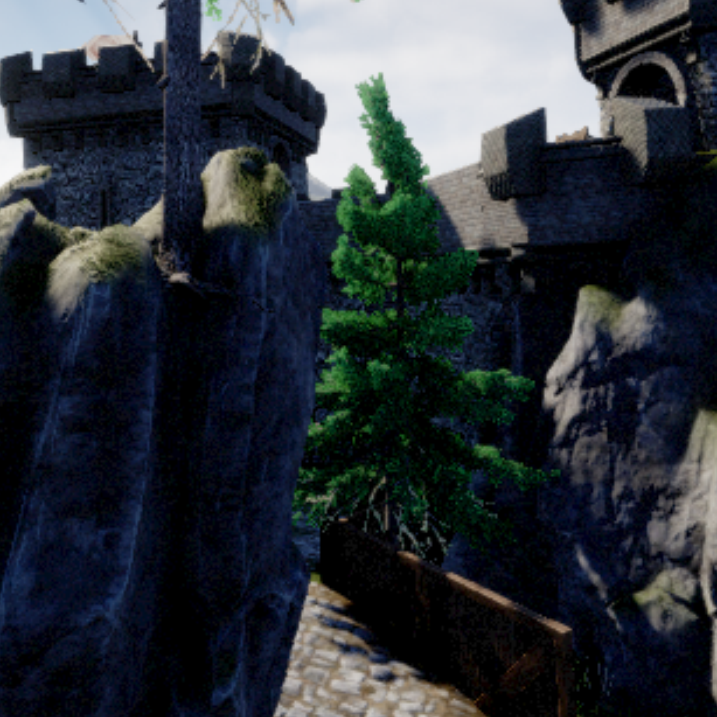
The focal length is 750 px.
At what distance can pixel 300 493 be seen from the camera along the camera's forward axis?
15641 millimetres

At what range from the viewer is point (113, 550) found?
4.08 meters

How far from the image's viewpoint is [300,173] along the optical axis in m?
37.0

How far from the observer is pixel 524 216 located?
19011 millimetres

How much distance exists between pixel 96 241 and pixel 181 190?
753 millimetres

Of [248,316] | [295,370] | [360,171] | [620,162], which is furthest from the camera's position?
[620,162]

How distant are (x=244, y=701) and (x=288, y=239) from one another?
9.84ft

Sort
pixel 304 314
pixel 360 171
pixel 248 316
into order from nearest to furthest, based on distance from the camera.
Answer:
pixel 248 316, pixel 304 314, pixel 360 171

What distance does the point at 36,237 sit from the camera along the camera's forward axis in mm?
5227

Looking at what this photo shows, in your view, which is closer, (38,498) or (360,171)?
(38,498)

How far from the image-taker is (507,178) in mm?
18363

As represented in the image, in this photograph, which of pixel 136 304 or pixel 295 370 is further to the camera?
pixel 295 370

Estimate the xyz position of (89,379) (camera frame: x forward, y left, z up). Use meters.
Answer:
(4.14, 1.43, -0.07)

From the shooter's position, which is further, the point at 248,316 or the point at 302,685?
the point at 302,685

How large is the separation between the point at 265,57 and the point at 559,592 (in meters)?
23.6

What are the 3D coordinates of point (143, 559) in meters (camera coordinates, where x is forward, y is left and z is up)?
(4.48, 1.19, -1.05)

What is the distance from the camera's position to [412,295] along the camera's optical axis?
16.2 metres

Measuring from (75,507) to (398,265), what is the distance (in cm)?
1237

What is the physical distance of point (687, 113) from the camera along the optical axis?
16934 millimetres

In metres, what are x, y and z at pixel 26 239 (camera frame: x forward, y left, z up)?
(5.13, 2.28, 0.85)

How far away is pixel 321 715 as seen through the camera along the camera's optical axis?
1147 centimetres

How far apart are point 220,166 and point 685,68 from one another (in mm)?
17456

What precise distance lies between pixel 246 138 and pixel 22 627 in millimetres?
27881
